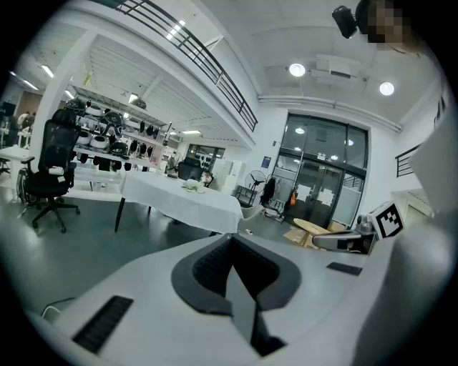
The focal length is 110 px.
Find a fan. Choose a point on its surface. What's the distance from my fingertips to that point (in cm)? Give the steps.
Where the fingertips would meet: pixel (236, 231), depth ≈ 11.0 cm
Fan: pixel (255, 181), depth ≈ 334.3 cm
Forward = object depth − fingertip depth = 334.3 − 11.0 = 323.3 cm
Right of the fingertips ≈ 80.3 cm
Down from the fingertips ≈ -9.0 cm
Total distance = √(forward² + right² + down²) = √(323.3² + 80.3² + (-9.0)²) = 333.2 cm
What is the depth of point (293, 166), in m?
3.71
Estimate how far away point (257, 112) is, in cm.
436.5
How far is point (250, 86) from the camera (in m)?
3.44
